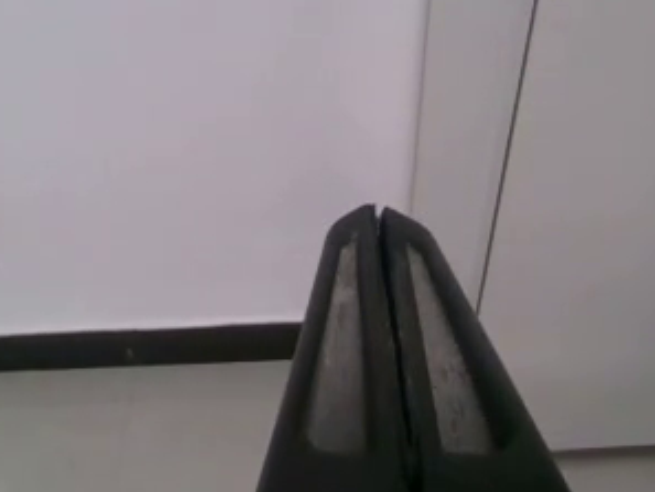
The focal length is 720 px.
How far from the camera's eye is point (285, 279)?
0.80m

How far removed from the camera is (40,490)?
732 mm

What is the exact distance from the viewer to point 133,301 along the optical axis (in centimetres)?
79.4

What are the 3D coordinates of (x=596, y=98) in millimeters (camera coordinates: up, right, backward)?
(87, 158, -429)

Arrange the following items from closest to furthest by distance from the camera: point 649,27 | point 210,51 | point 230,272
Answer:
point 649,27, point 210,51, point 230,272

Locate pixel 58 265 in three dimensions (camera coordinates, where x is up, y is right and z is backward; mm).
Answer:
(-21, -286, -756)

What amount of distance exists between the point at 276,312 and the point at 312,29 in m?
0.33

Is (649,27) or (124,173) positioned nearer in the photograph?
(649,27)

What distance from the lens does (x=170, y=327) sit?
2.685 feet

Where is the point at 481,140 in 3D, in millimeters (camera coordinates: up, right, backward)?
(65, 93, -445)

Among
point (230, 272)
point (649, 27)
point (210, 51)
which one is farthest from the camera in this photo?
point (230, 272)

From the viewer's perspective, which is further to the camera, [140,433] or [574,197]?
[140,433]

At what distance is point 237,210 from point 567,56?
404 millimetres

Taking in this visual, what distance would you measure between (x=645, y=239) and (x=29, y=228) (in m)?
0.57

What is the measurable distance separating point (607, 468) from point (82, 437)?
1.843 ft

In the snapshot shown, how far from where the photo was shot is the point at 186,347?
32.76 inches

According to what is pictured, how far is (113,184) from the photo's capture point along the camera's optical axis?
0.70m

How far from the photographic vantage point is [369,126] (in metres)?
0.69

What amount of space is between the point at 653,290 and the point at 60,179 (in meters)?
0.54

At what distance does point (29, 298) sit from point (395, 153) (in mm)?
425

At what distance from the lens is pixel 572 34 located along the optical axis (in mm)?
401

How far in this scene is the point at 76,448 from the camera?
767 millimetres

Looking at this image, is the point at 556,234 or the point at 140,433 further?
the point at 140,433
